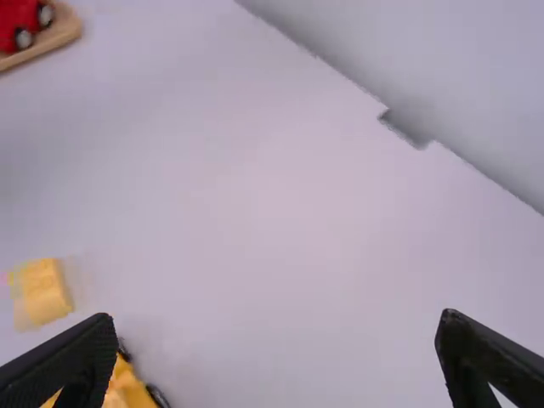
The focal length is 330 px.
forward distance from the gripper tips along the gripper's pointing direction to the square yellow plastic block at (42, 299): 125 mm
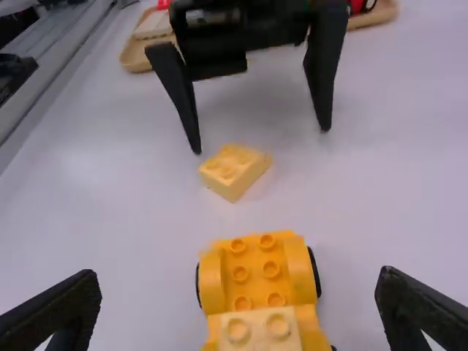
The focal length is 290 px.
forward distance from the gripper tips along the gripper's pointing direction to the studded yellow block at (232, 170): 114 mm
